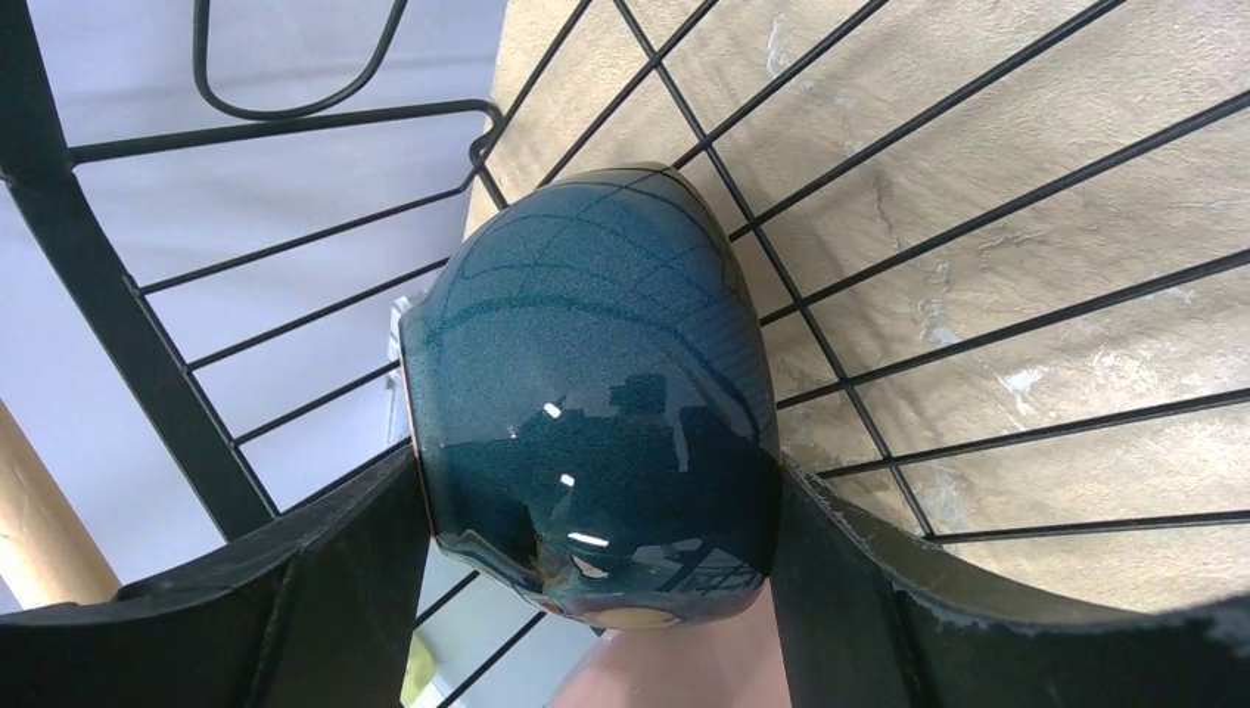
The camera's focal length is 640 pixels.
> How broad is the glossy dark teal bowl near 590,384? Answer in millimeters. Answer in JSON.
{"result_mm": 72}
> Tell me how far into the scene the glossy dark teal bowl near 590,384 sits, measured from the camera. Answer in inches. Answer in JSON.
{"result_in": 4.5}
